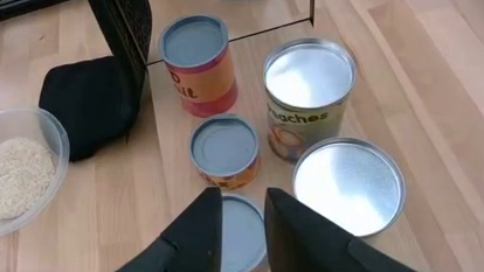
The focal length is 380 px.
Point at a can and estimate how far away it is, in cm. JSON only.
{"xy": [310, 65], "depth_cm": 29.3}
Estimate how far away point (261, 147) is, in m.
0.376
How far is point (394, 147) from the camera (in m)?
0.393
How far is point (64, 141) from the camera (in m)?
0.430
